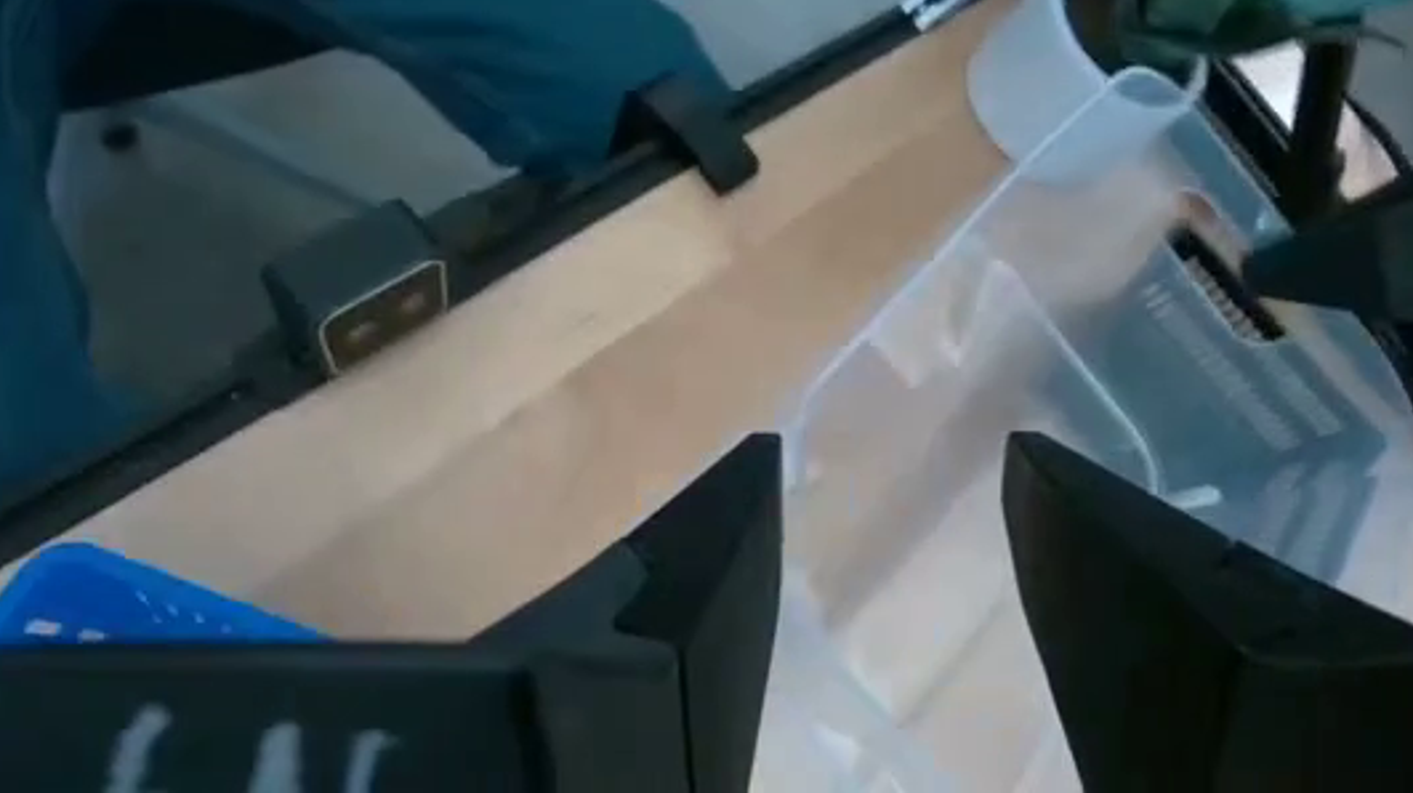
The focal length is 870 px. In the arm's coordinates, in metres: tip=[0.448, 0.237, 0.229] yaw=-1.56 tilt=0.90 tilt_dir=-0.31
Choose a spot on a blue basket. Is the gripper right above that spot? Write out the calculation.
Blue basket: pixel (81, 597)
Spot straight below the gripper: (595, 651)
Offset right in the image ≈ -0.134 m
Offset up in the image ≈ 0.001 m
Image right, in the arm's axes = (cos(yaw), sin(yaw)) = (cos(-1.56), sin(-1.56)) = (0.011, -1.000)
Image up, in the arm's axes = (-sin(yaw), cos(yaw)) = (1.000, 0.011)
Move = offset right × image right + offset up × image up = -0.134 × (0.011, -1.000) + 0.001 × (1.000, 0.011) = (0.000, 0.134) m
Target = tip + move = (0.448, 0.237) + (0.000, 0.134) = (0.448, 0.371) m
Distance to move = √(0.000² + 0.134²) = 0.134 m
Lined up (within 0.02 m)? 0.134 ≥ 0.02, so no
